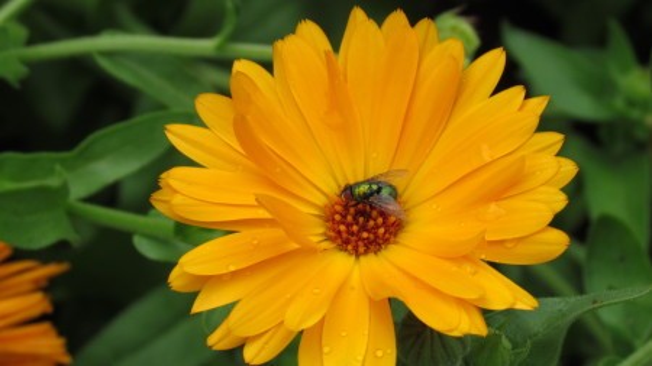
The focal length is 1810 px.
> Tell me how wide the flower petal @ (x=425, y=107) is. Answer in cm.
0.6cm
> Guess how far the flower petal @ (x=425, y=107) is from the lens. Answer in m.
0.277m
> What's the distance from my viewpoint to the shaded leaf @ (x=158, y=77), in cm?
33.6cm
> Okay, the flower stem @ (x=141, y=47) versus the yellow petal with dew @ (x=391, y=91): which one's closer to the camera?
The yellow petal with dew
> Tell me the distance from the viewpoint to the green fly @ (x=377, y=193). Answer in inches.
11.3in
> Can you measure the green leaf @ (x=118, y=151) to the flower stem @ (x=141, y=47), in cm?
2.0cm
